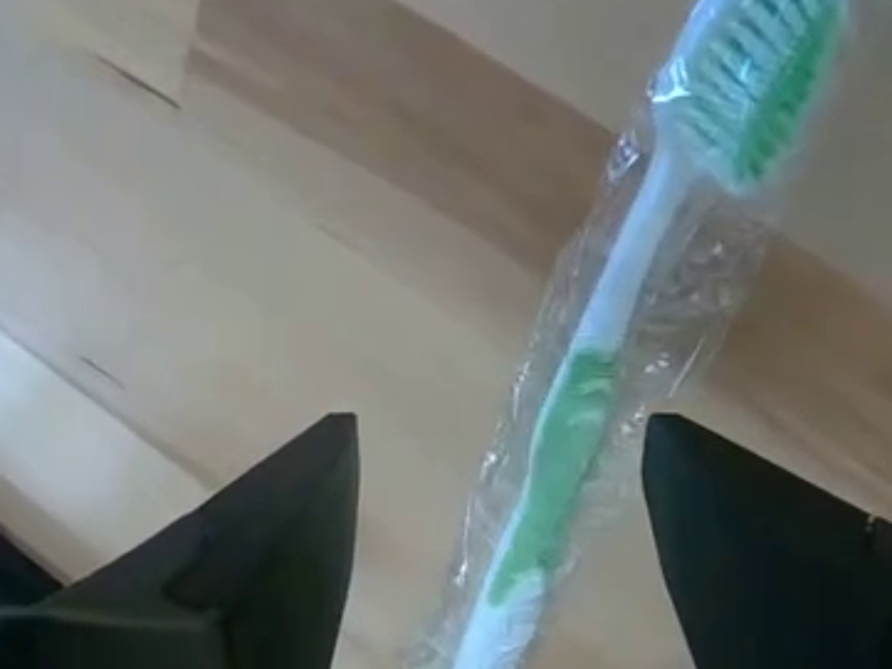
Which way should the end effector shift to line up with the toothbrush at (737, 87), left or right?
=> right
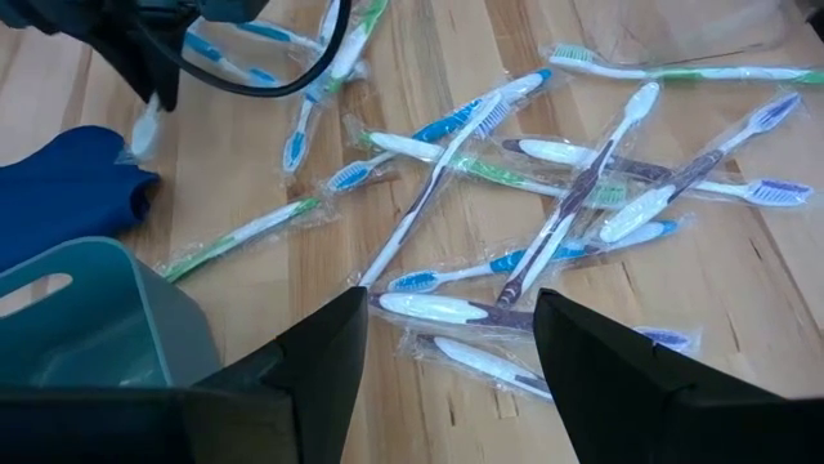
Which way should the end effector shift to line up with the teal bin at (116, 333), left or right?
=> left
